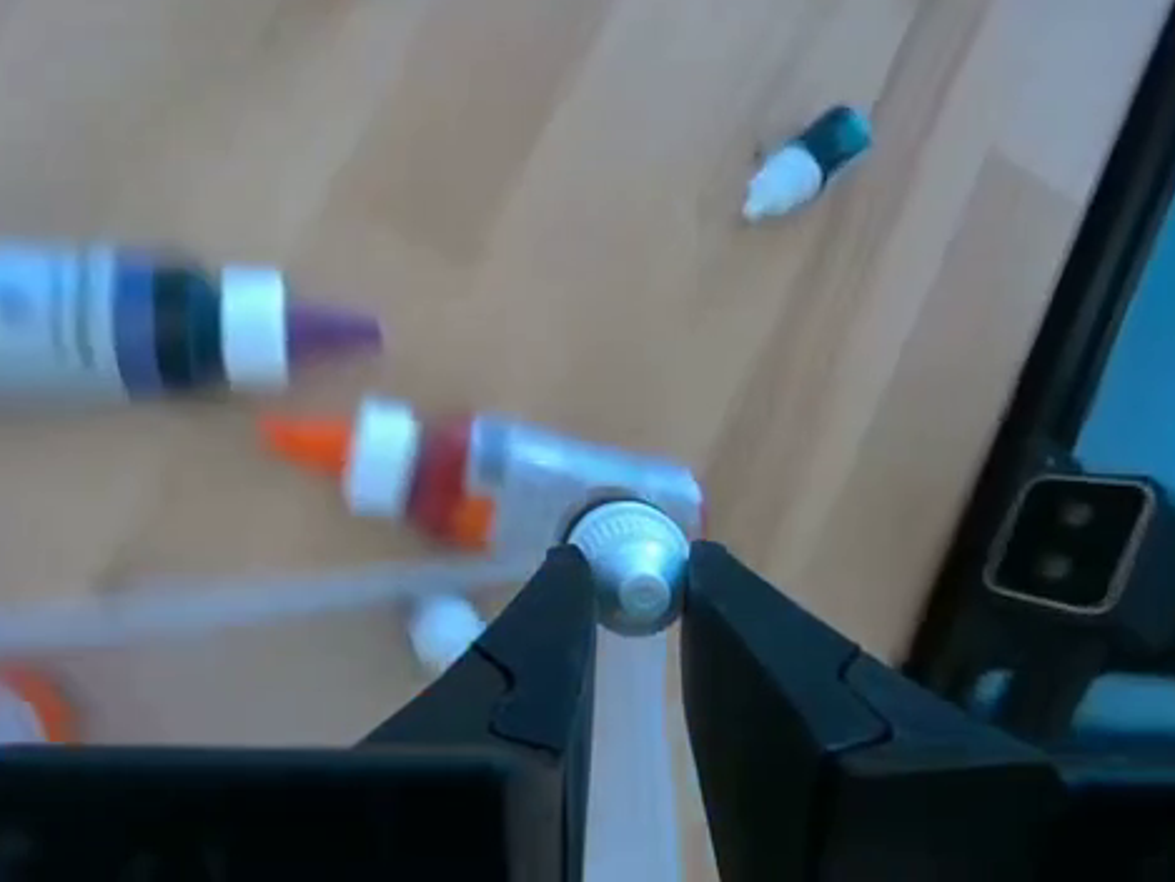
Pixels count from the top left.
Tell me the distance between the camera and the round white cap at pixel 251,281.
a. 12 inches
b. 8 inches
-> b
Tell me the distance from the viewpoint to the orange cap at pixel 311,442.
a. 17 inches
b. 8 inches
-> b
